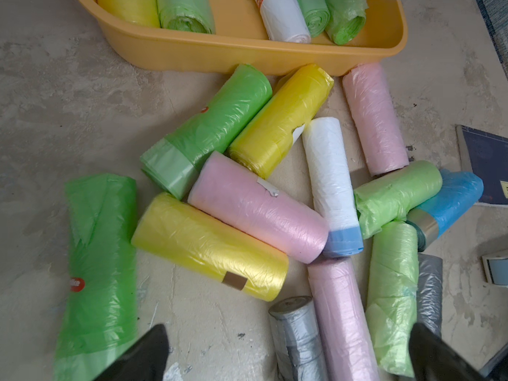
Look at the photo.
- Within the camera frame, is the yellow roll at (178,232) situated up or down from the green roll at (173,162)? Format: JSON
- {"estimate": "down"}
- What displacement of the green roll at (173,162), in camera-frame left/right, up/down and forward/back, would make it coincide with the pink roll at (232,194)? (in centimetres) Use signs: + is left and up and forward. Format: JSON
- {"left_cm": -4.9, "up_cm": -2.6, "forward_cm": 0.3}
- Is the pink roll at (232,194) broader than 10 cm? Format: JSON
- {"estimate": false}
